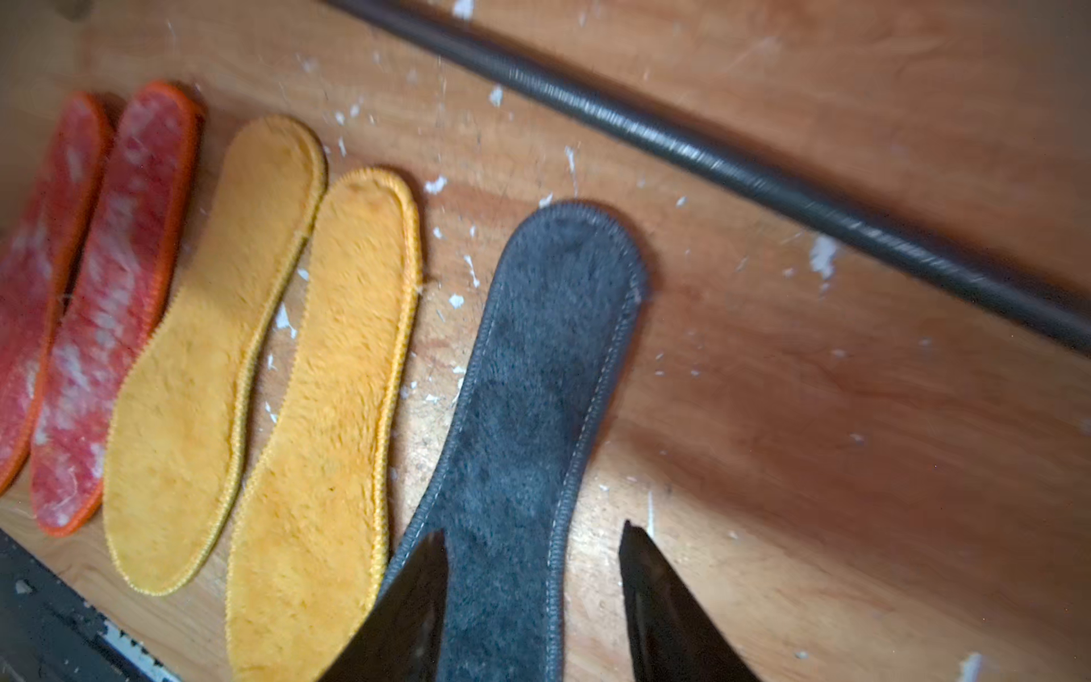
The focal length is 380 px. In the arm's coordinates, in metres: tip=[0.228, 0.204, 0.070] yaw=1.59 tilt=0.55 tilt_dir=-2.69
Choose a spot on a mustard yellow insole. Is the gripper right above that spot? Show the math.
Mustard yellow insole: at (176, 444)
Where the gripper would land: (573, 473)
Gap right in the image ≈ -0.206 m
Gap up in the image ≈ -0.002 m
Image right, in the arm's axes = (cos(yaw), sin(yaw)) = (cos(1.59), sin(1.59)) = (-0.019, 1.000)
Image up, in the arm's axes = (-sin(yaw), cos(yaw)) = (-1.000, -0.019)
Move = gap right * image right + gap up * image up = -0.206 * (-0.019, 1.000) + (-0.002) * (-1.000, -0.019) = (0.006, -0.206) m
Target = tip + move = (0.228, 0.204) + (0.006, -0.206) = (0.234, -0.002) m
Distance to move = sqrt(0.006^2 + (-0.206)^2) = 0.206 m
Lined up (within 0.02 m)? 0.206 >= 0.02, so no
